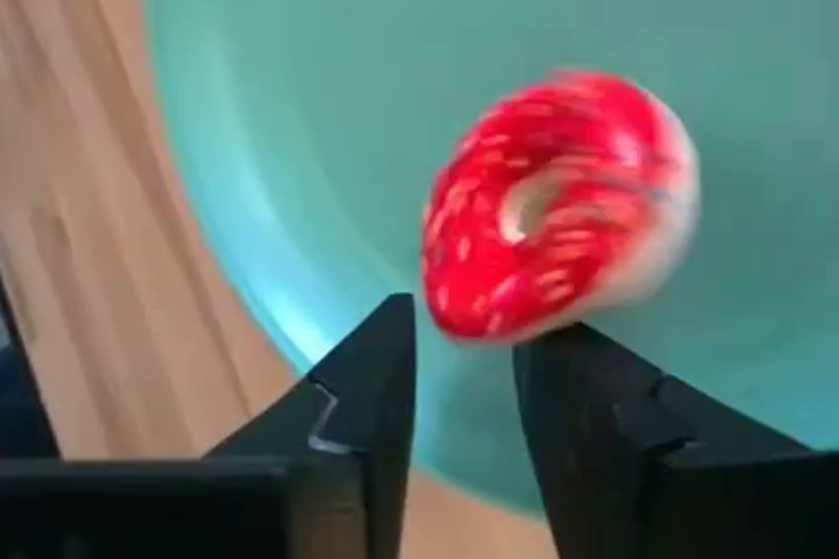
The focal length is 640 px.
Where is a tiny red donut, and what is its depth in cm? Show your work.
Location: (559, 220)
Edge pixels: (423, 251), (693, 151)
Span in the image = √((693 − 423)² + (251 − 151)²) = 288 px
True span ≈ 4.2 cm
Distance from the camera = focal length × true span ÷ span in the image = 640 × 4.2 ÷ 288 = 9.3 cm
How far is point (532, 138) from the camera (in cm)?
9.4
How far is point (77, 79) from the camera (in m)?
0.25
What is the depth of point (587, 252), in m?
0.08
